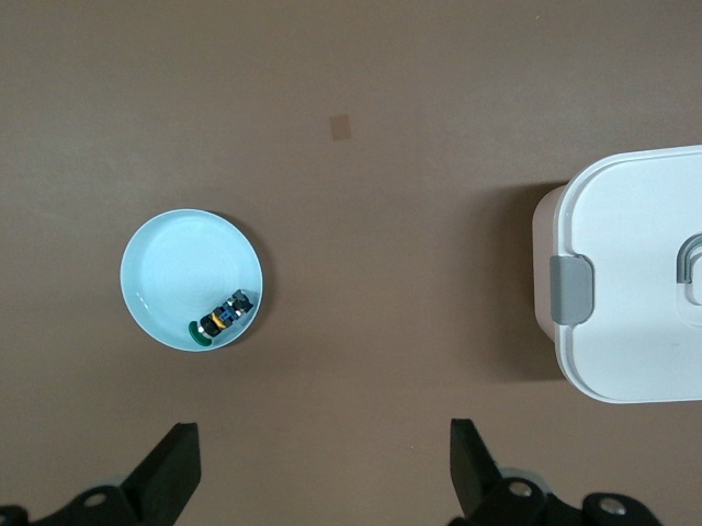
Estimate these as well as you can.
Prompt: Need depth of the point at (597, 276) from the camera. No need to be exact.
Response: 0.39 m

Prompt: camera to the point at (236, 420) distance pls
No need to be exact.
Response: 0.59 m

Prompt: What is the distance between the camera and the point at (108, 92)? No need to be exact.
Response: 0.53 m

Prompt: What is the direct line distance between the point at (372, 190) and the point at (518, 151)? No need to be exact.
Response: 0.18 m

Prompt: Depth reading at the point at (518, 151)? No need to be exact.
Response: 0.52 m

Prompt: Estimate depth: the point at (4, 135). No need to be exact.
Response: 0.54 m

